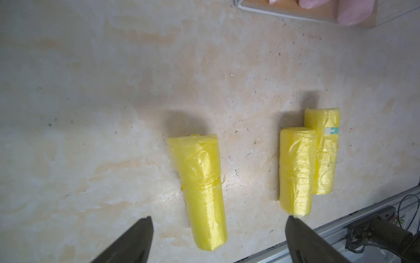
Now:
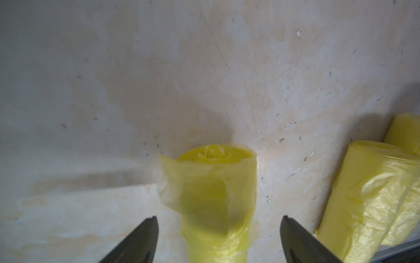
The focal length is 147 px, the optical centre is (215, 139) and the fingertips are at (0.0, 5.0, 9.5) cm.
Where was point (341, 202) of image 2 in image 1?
[283, 167]
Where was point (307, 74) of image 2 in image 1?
[241, 93]
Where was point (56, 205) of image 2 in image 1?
[107, 180]
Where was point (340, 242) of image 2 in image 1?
[289, 195]
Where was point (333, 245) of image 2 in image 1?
[287, 200]
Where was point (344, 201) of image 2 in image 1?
[284, 166]
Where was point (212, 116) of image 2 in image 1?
[192, 121]
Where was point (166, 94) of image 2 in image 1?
[167, 111]
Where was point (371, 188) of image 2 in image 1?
[292, 152]
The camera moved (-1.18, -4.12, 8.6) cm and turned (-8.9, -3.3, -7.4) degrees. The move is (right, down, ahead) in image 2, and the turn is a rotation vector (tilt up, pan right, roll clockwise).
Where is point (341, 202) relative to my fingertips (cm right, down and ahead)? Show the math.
Same point in image 1: (283, 167)
Lens distortion: small
Corrected for the turn = (283, 167) rotated by (8.9, 3.3, 7.4) degrees = (289, 153)
Parallax in x = 289 - 341 = -52 px
Pixels from centre = 289 - 215 = 74 px
Depth = (focal length · move right - pixels from centre · move ahead) / parallax = (147 · (-1.18) - 74 · 8.6) / (-52) = (-173.46 - 636.4) / (-52) = -809.86 / (-52) = 15.6 cm
Right of the camera ≈ 13.4 cm
Down from the camera ≈ 6.2 cm
Offset = (right, down, depth) - fingertips = (13.4, 6.2, 15.6) - (0.0, 5.0, 9.5) = (13.4, 1.2, 6.1) cm
Between the fingers? no
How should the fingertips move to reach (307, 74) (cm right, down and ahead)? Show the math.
Same point in image 1: (241, 93)
Lens distortion: small
Corrected for the turn = (241, 93) rotated by (8.9, 3.3, 7.4) degrees = (259, 70)
Parallax in x = 259 - 307 = -48 px
Pixels from centre = 259 - 215 = 44 px
Depth = (focal length · move right - pixels from centre · move ahead) / parallax = (147 · (-1.18) - 44 · 8.6) / (-48) = (-173.46 - 378.4) / (-48) = -551.86 / (-48) = 11.5 cm
Right of the camera ≈ 7.2 cm
Down from the camera ≈ -4.7 cm
Offset = (right, down, depth) - fingertips = (7.2, -4.7, 11.5) - (0.0, 5.0, 9.5) = (7.2, -9.7, 2.0) cm
Between the fingers? no
